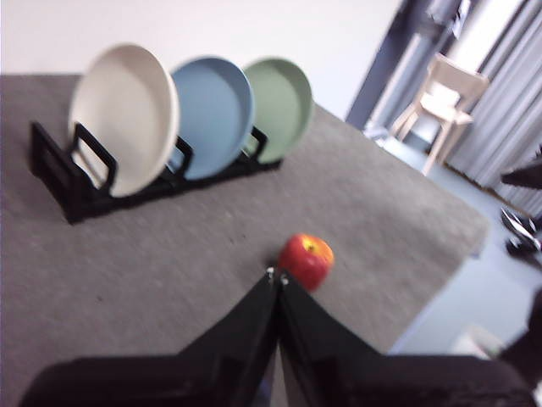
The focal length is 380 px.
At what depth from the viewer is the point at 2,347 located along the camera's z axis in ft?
1.141

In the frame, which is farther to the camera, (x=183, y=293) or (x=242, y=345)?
(x=183, y=293)

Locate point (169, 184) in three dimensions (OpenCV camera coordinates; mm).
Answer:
(-160, -29, 571)

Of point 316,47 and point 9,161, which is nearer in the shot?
point 9,161

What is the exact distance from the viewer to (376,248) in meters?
0.666

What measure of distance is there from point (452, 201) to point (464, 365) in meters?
0.962

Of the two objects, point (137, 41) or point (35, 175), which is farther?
point (137, 41)

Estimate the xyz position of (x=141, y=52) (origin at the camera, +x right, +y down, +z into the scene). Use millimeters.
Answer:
(-179, -200, 508)

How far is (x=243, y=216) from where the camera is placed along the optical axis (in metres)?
0.607

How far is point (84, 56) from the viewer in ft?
2.547

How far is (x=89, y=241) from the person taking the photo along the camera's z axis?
47.3cm

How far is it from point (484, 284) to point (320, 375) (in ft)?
7.400

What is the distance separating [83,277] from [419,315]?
0.456 m

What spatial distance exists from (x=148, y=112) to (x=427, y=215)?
603 mm

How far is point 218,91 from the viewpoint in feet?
2.004

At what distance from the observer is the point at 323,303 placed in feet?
1.709

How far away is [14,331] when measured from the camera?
0.362 metres

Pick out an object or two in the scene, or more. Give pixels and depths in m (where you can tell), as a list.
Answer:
- rack [59,173]: 0.496 m
- apple [306,260]: 0.481 m
- chair [442,93]
- plate [124,117]: 0.544 m
